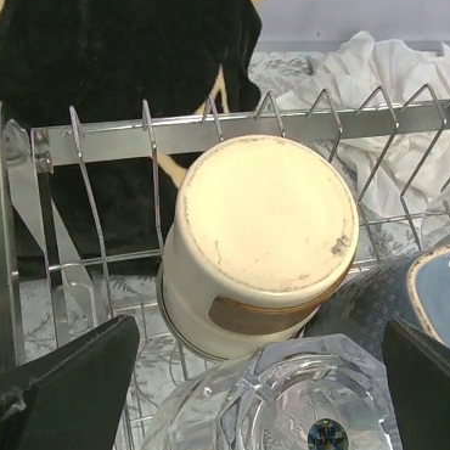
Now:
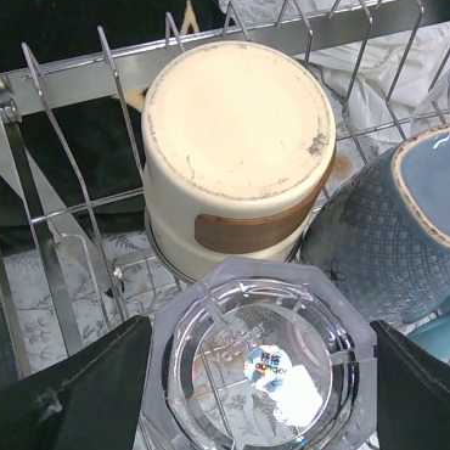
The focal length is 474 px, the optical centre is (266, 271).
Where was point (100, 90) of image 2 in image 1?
[134, 152]
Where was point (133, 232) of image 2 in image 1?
[132, 276]
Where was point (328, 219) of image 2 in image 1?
[337, 311]
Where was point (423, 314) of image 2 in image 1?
hidden
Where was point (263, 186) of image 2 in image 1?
[284, 280]
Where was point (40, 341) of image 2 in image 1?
hidden
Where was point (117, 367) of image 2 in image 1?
on the gripper
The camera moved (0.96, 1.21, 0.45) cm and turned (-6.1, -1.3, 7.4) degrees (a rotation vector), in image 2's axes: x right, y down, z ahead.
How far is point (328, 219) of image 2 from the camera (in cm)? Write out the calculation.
Match in image 1: (337, 311)
Lens distortion: small
With the camera's turn undone = (337, 311) rotated by (6.1, 1.3, -7.4) degrees = (349, 250)
Parallax in y = 250 − 219 = 31 px
Pixels from centre = 250 − 271 = -21 px
Depth = (focal length × move down − pixels from centre × move ahead) ÷ parallax = (474 × 1.21 − (-21) × 0.45) ÷ 31 = (573.54 − (-9.45)) ÷ 31 = 582.99 ÷ 31 = 18.8 cm
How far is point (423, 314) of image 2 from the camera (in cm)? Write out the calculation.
Match in image 1: hidden, so can't triangulate
Estimated depth ≈ 19.7 cm
